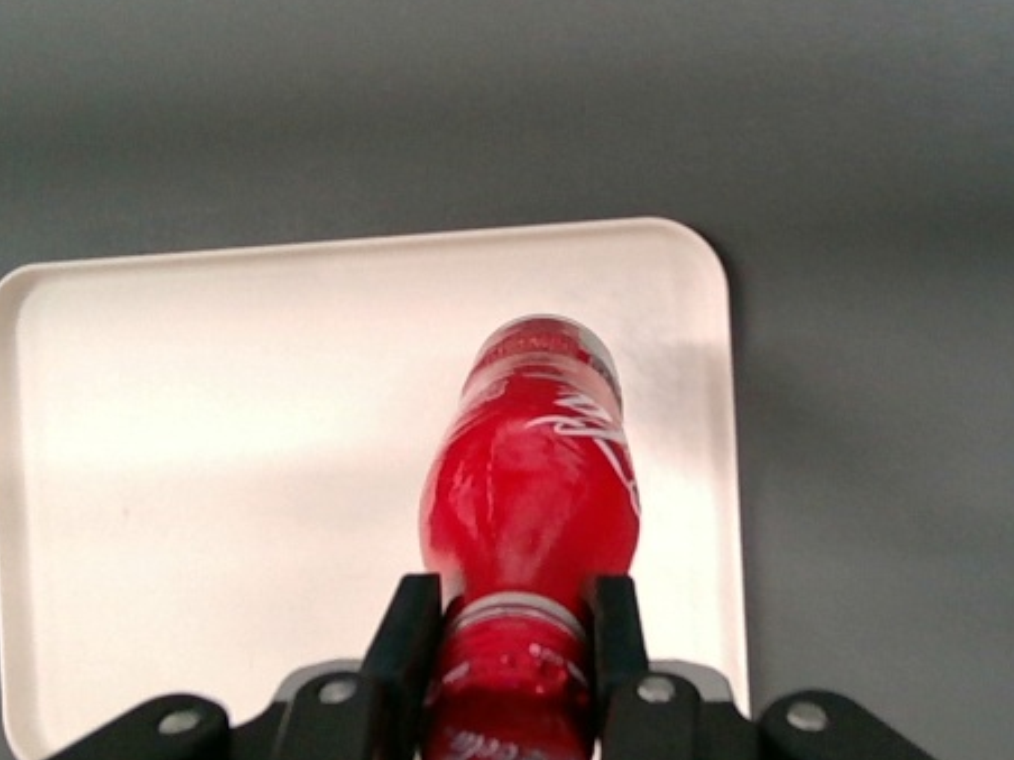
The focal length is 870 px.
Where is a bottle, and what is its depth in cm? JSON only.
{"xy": [532, 501], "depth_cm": 15.8}
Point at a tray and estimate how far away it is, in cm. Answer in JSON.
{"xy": [218, 422], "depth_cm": 42.4}
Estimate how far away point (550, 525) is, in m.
0.154
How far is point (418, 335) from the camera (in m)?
0.408
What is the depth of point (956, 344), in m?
0.373
